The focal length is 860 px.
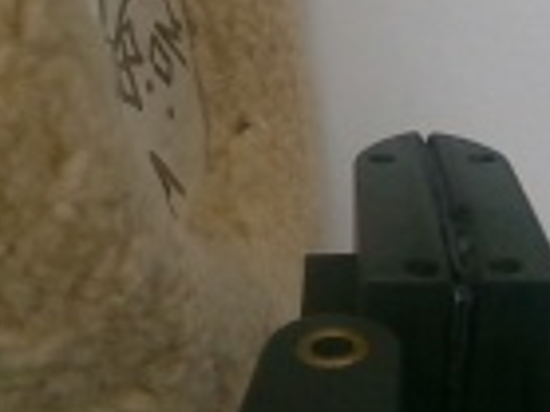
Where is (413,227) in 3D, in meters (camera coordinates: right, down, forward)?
(0.015, 0.002, 0.089)

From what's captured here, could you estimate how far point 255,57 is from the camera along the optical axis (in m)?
0.196

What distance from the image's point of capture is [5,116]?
0.077m

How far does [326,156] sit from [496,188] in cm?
9.9

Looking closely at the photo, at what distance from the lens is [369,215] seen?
9.2 centimetres

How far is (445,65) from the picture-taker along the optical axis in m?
0.209

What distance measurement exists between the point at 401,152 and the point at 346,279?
0.031 metres

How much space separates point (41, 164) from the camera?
0.080 metres

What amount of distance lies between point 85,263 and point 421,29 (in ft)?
0.490

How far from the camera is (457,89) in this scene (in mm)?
206

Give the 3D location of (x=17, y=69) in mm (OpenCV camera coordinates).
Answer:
(-22, -12, 77)

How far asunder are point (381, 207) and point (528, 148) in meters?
0.116

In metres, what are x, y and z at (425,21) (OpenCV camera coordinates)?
(0.039, -0.047, 0.215)

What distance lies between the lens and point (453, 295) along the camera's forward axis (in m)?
0.080

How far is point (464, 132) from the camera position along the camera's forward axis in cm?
20.0

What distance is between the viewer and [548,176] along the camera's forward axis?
0.194 m
